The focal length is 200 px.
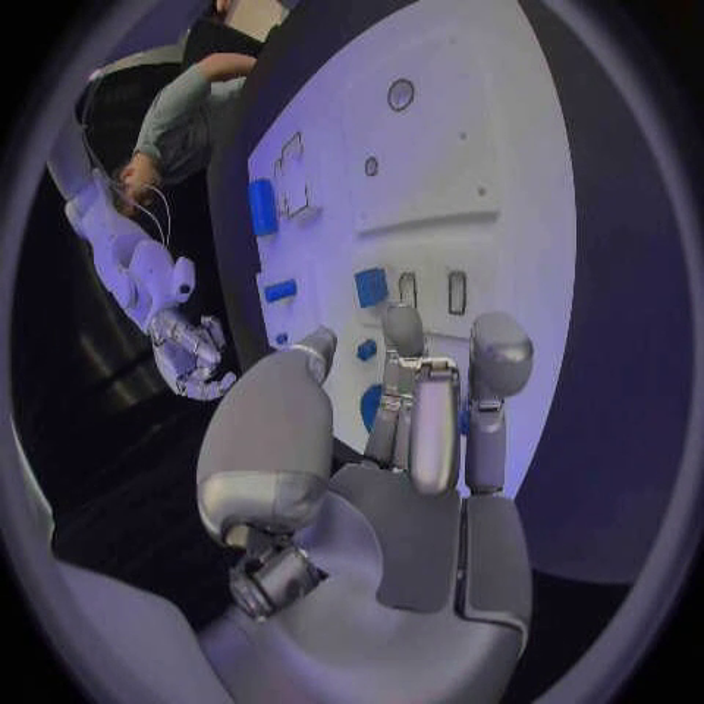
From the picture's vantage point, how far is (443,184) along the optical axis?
0.103m

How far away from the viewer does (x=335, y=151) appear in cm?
14.7

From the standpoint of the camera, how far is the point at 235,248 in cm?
38.4

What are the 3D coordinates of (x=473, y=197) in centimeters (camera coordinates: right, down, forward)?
(7.1, -7.6, 9.5)

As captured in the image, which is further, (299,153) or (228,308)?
(228,308)

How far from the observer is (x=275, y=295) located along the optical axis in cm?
21.3

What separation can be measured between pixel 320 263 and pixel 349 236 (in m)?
0.048

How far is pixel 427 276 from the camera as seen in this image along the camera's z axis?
0.131m

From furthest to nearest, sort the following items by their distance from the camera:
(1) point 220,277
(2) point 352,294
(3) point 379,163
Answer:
(1) point 220,277, (2) point 352,294, (3) point 379,163

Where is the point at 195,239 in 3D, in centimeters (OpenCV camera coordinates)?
(-49.4, -28.2, 46.3)

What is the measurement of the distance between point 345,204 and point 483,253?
12.2 cm

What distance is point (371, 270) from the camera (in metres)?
0.148

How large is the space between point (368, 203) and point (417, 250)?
51 millimetres

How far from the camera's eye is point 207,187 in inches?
17.69

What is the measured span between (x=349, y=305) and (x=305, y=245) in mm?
82

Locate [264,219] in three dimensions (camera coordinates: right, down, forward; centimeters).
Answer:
(-11.7, -13.9, 22.2)

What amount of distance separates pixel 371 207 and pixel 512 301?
11.6 cm

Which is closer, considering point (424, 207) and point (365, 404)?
point (424, 207)

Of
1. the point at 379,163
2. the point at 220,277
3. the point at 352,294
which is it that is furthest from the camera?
the point at 220,277

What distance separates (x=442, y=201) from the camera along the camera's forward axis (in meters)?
0.108

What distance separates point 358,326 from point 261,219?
0.172 meters

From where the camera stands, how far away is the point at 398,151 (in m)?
0.113
